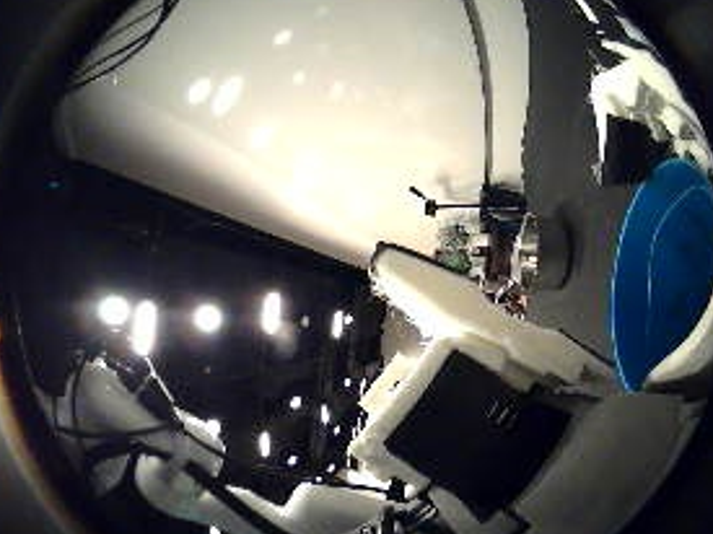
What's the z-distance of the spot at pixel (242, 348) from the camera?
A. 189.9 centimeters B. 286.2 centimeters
B
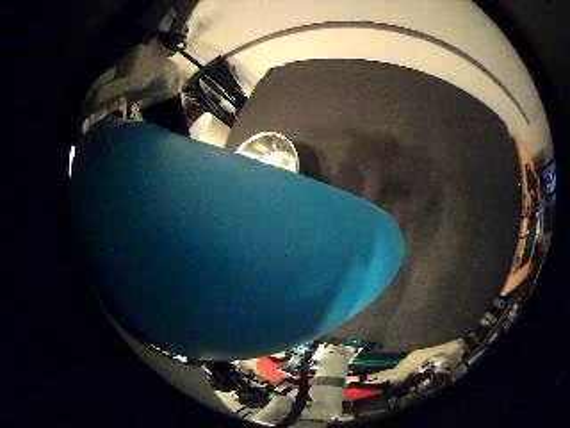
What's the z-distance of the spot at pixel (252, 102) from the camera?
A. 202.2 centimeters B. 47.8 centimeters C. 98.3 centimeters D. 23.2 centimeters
B
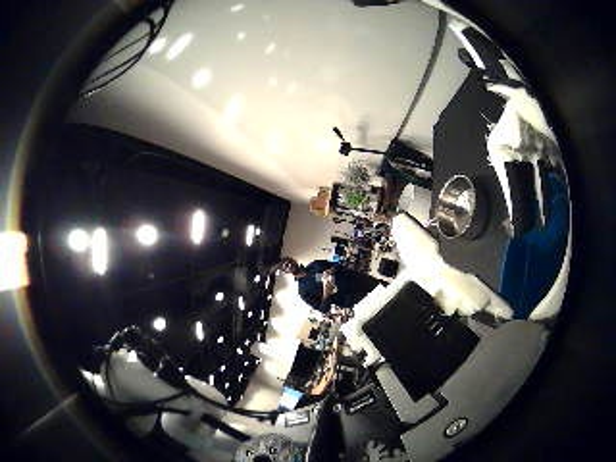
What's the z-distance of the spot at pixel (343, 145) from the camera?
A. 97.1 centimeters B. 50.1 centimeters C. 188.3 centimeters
A
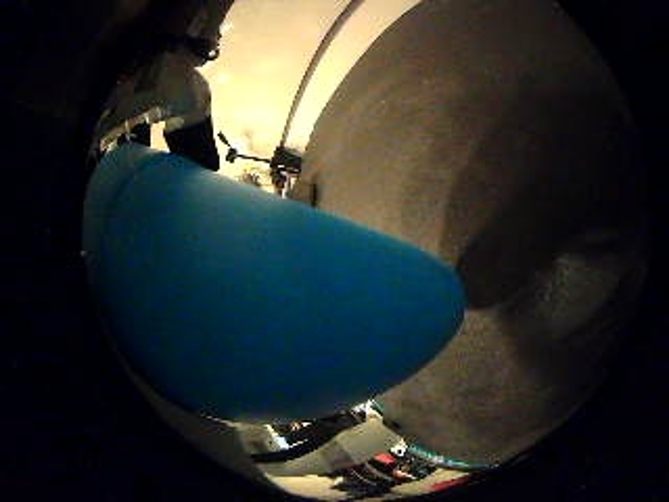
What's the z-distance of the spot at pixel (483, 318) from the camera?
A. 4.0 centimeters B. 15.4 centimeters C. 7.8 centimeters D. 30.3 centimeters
C
